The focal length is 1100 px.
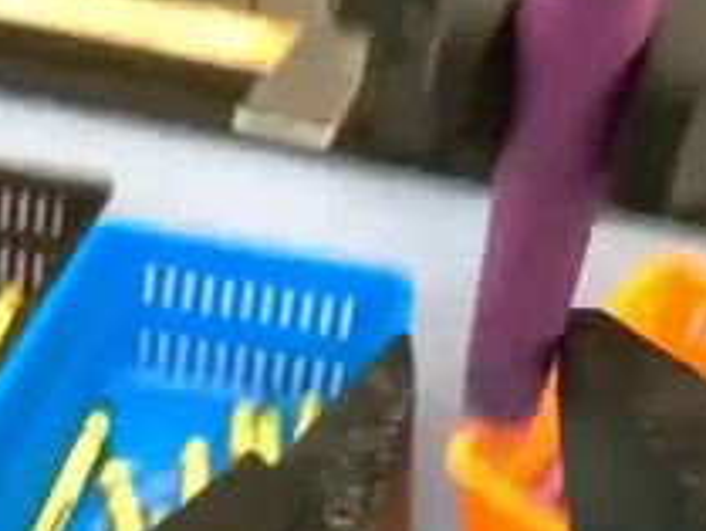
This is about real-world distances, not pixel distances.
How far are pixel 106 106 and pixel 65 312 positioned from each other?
219mm

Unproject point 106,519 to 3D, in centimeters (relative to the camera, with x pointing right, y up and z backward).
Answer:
(-7.6, -7.8, -34.6)

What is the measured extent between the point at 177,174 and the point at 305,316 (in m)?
0.152

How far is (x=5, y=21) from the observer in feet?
1.989

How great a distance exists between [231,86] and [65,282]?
247 millimetres

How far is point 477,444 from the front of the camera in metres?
0.316

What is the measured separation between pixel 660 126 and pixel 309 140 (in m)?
0.454

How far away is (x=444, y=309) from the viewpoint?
17.77 inches

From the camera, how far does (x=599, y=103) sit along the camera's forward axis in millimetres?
78

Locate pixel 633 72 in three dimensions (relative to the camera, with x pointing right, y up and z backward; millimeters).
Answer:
(20, 14, -76)

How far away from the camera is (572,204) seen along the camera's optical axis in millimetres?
85

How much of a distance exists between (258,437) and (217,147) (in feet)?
0.630

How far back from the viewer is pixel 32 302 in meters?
0.418

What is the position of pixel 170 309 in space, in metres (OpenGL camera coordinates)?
(-0.064, -0.015, -0.389)

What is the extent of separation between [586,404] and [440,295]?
37.2cm

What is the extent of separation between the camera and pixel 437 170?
1.757ft

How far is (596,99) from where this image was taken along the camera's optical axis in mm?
78

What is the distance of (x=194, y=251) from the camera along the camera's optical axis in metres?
0.379
